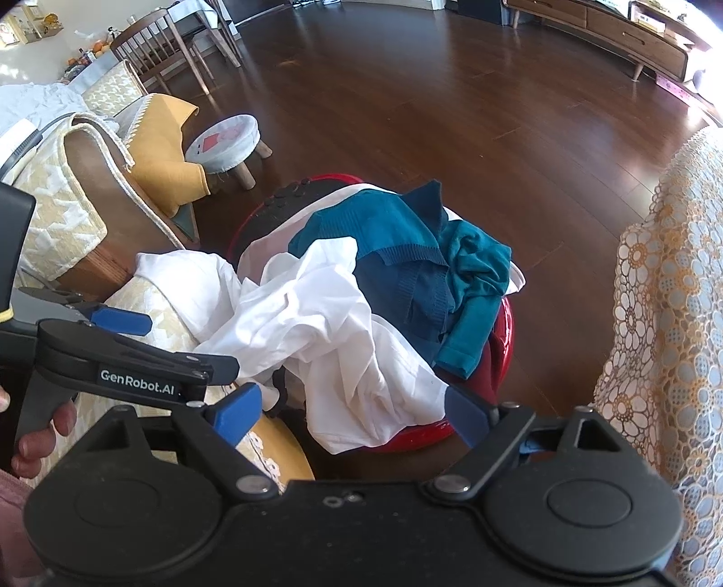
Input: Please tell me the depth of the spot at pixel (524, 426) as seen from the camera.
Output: 7.6 cm
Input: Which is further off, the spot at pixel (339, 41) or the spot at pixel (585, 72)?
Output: The spot at pixel (339, 41)
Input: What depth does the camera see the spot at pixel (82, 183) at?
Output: 31.9 cm
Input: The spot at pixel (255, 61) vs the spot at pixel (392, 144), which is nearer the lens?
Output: The spot at pixel (392, 144)
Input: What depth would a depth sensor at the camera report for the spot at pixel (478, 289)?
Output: 45.5 cm
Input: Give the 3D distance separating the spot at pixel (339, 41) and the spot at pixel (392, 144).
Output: 150.0 cm
